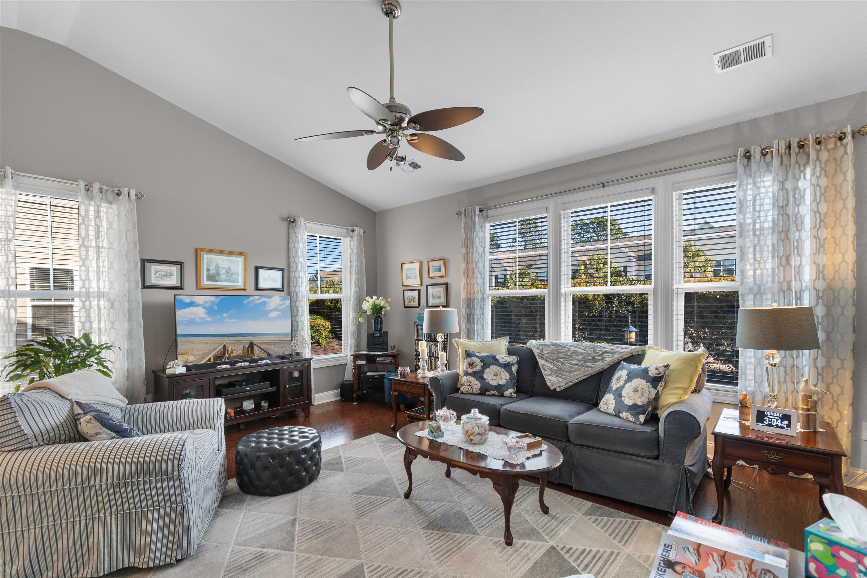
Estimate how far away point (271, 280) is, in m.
4.35
